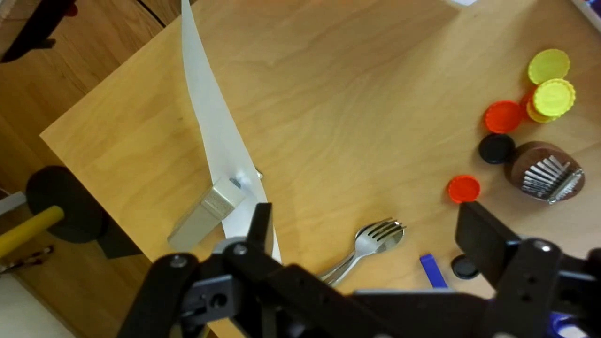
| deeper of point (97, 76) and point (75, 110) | point (97, 76) |
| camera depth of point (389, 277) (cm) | 42.7 |
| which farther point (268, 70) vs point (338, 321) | point (268, 70) |
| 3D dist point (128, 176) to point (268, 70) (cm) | 22.6 |
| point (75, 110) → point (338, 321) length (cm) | 43.9 |
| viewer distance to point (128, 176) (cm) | 42.8 |
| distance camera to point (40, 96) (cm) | 129.8 |
